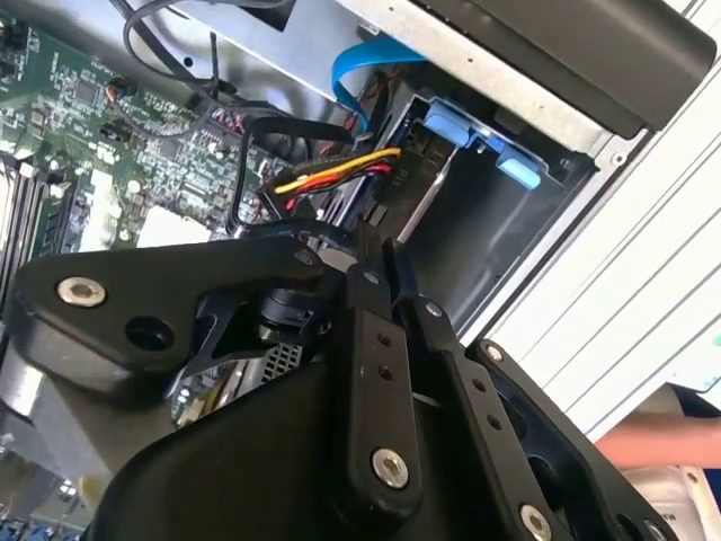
Q: is the point at (125, 524) behind the point at (118, 280) depth-wise
(yes/no)
A: No
Q: nearer the camera? the point at (243, 335) or the point at (554, 62)
A: point at (243, 335)
Q: Can you tell if the point at (147, 435) is closer to the camera than the point at (622, 415)? (yes/no)
A: Yes
Q: Q: distance between the point at (125, 524) and the point at (554, 62)? Report lengths in centimetres. Leave out the unit.
A: 15.4
Q: Please determine how far apart the point at (622, 415) and the point at (190, 264) are. Report lengths in centimetres. Leave out the unit.
A: 48.6
Q: Need depth of the point at (190, 264) from the camera. Report lengths in centimetres. Leave out the unit.
A: 8.8
